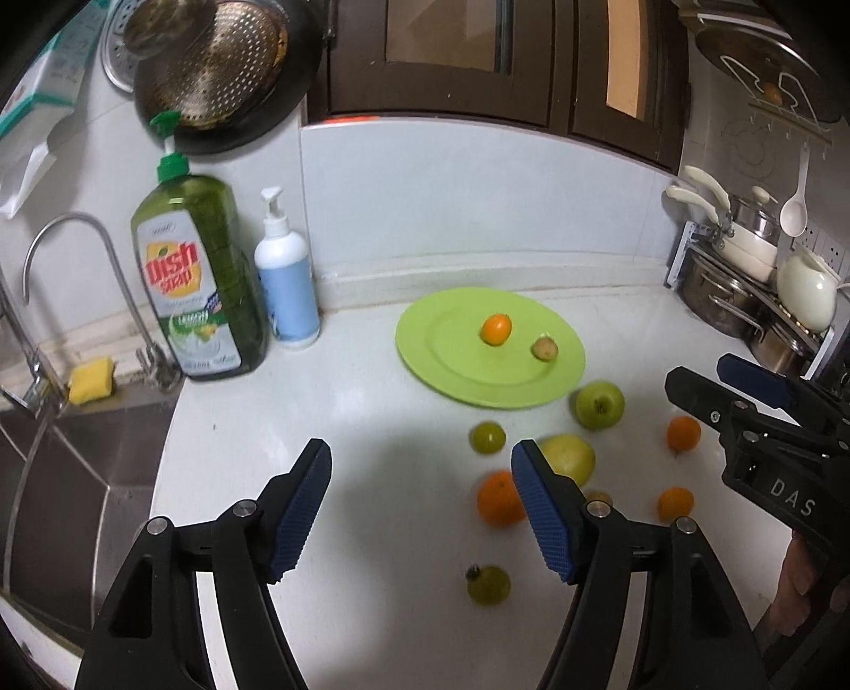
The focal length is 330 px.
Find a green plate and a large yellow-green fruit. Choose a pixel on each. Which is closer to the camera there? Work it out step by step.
Green plate: pixel (438, 341), depth ≈ 37.3 cm
Large yellow-green fruit: pixel (571, 456), depth ≈ 21.3 cm
Comparison: 21.3 < 37.3
Closer: large yellow-green fruit
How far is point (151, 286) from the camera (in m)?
0.23
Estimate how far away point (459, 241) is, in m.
0.43
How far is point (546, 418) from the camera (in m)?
0.30
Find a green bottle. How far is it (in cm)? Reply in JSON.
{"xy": [196, 276], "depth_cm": 23.7}
